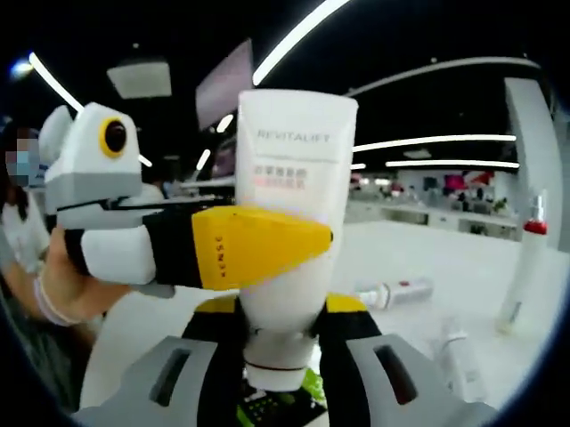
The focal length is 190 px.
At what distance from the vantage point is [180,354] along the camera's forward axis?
1.83 inches

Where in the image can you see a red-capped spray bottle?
(525, 267)

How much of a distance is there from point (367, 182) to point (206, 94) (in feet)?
16.077

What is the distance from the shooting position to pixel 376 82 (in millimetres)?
2124

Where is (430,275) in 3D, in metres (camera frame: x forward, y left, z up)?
(0.261, -0.277, -0.118)

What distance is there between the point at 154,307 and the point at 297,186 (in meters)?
0.232

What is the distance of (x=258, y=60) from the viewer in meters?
1.970

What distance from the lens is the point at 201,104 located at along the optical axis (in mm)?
969

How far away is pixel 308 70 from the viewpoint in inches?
94.73

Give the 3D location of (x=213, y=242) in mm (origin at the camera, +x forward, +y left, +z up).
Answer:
(55, 21, -9)

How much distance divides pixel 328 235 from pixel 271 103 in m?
0.052

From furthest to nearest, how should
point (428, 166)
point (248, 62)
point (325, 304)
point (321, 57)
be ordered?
1. point (428, 166)
2. point (321, 57)
3. point (248, 62)
4. point (325, 304)

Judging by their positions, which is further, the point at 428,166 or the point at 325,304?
the point at 428,166

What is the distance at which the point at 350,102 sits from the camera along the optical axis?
62 mm

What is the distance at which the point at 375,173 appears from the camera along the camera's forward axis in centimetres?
482.1

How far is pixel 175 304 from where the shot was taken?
19.0 cm

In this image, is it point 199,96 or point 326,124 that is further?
point 199,96

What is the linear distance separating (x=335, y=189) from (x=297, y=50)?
2.957 metres
